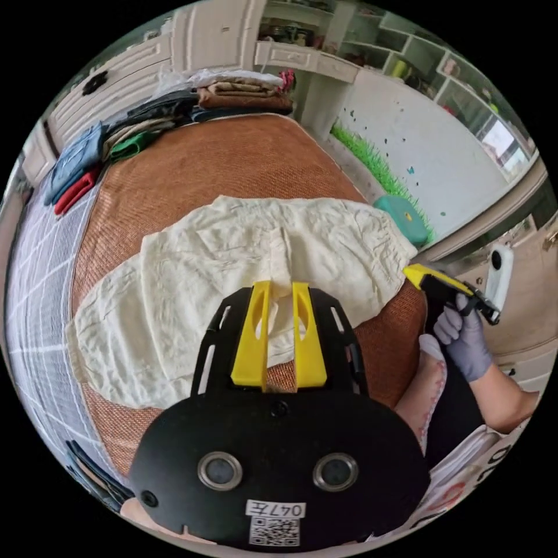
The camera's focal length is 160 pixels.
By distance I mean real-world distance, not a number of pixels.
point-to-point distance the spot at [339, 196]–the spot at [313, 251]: 23.7 centimetres.
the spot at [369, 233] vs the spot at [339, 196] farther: The spot at [339, 196].
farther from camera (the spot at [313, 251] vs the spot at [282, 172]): The spot at [282, 172].
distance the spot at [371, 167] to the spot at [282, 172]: 160.5 centimetres.
